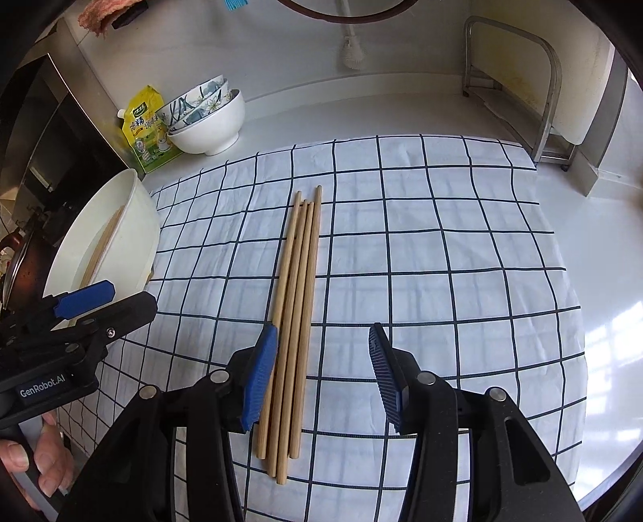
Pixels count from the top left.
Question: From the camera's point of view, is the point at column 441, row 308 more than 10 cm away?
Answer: Yes.

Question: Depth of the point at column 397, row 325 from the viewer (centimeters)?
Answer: Looks like 16.3 cm.

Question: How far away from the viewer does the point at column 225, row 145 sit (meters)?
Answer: Somewhere near 0.334 m.

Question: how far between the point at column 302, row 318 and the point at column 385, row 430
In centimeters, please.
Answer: It comes to 9.8 cm.

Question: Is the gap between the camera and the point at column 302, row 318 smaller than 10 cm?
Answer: No.

